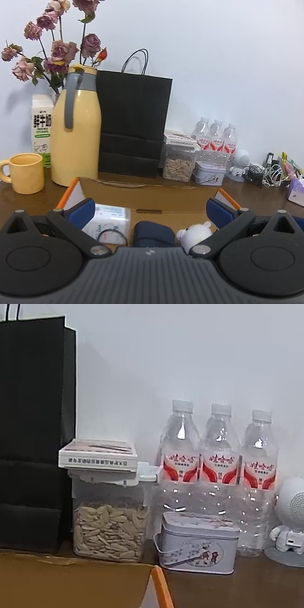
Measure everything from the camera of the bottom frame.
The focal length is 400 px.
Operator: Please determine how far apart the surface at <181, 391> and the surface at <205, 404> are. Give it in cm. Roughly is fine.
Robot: approx. 4 centimetres
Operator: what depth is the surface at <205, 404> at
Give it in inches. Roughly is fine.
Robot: approx. 25 inches
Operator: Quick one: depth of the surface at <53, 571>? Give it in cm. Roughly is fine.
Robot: approx. 33 centimetres
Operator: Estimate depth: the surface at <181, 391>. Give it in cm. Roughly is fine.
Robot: approx. 64 centimetres
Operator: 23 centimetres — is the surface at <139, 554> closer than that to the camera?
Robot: no
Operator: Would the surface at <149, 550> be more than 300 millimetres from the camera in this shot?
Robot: yes
